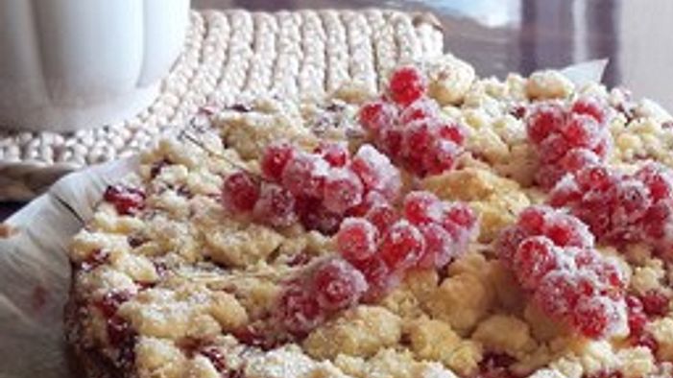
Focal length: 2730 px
If I'm looking through this camera, how far away is the redcurrant cluster at pixel (376, 257)? 34.2 inches.
Would you say the round cake at pixel (468, 316) sits under 15 inches away from the camera? Yes or no? No.
What depth would a depth sensor at the camera report for pixel (665, 213)? The depth is 35.4 inches.
What's the straight distance from the round cake at pixel (468, 316) over to the redcurrant cluster at pixel (376, 257)? Somewhere around 1.4 inches.
What is the true 3D distance from pixel (665, 213) to pixel (496, 208)? I'd say 2.3 inches.
Tell me how far it is between pixel (506, 130) and pixel (407, 154). Roughly 2.0 inches.
i need the depth for pixel (496, 208) It's 36.3 inches away.
